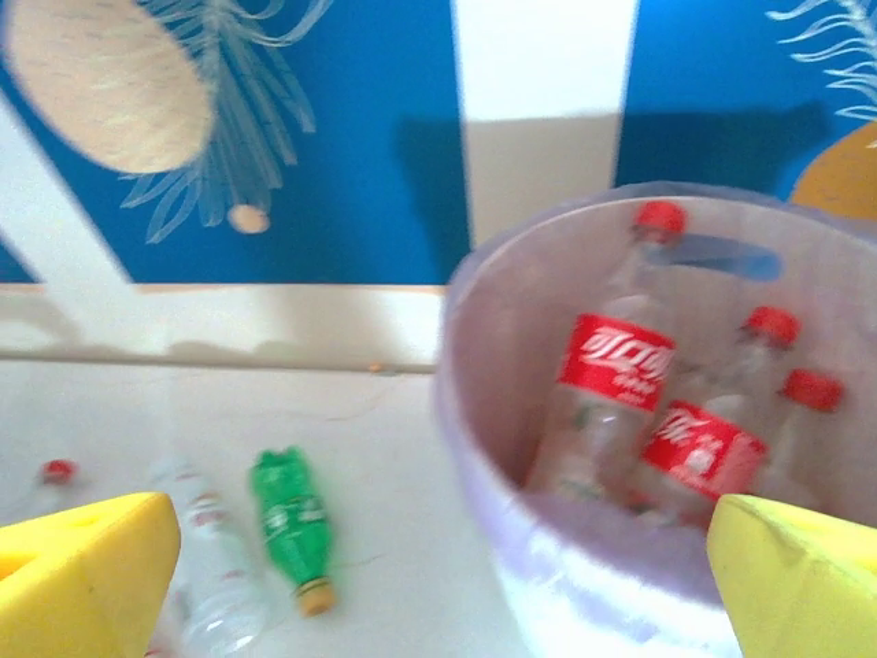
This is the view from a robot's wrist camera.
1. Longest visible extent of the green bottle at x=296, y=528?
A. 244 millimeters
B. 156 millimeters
B. 156 millimeters
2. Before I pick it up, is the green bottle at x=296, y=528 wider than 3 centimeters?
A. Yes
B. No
A. Yes
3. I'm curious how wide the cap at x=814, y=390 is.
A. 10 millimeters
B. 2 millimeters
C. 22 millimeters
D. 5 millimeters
C. 22 millimeters
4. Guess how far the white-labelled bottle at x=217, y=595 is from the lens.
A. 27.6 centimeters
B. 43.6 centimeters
B. 43.6 centimeters
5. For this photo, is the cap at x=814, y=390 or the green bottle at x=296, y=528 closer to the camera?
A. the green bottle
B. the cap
B. the cap
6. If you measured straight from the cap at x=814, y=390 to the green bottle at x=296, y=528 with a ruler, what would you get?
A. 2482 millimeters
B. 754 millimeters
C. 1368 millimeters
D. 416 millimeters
D. 416 millimeters
